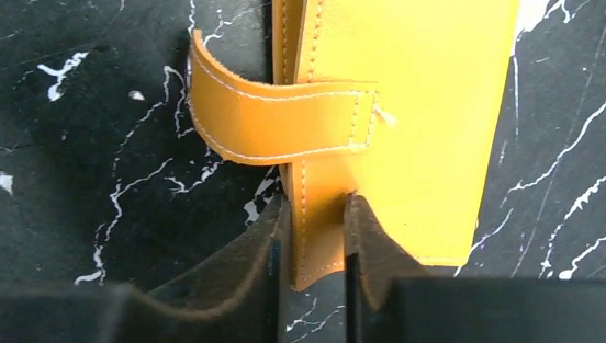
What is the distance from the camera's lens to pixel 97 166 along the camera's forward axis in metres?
0.14

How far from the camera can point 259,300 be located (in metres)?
0.08

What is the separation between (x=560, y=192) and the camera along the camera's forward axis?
19.4cm

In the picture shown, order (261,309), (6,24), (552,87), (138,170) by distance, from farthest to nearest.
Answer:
(552,87) > (138,170) > (6,24) > (261,309)

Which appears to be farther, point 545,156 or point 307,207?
point 545,156

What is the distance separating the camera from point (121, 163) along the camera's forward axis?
5.75 inches

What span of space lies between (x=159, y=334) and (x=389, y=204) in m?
0.12

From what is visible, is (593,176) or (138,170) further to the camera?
(593,176)

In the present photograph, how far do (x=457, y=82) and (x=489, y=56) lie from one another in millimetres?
13

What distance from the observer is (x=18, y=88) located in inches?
5.24

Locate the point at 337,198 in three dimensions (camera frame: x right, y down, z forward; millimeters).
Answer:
(11, 8, 145)

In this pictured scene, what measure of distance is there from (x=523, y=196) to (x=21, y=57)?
180 millimetres

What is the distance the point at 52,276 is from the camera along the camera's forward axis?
0.15 meters

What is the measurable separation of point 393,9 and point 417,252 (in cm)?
8.1

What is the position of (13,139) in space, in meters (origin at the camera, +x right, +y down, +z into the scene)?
(-0.079, -0.009, 0.137)

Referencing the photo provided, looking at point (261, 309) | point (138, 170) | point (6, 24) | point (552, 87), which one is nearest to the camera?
point (261, 309)

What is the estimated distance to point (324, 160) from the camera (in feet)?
0.46

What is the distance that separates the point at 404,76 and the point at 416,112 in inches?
0.48

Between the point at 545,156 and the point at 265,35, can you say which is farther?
the point at 545,156

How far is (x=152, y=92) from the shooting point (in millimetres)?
142

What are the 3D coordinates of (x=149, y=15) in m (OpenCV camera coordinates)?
(-0.043, -0.044, 0.135)

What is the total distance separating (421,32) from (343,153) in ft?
0.14

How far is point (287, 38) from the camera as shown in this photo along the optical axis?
0.456ft
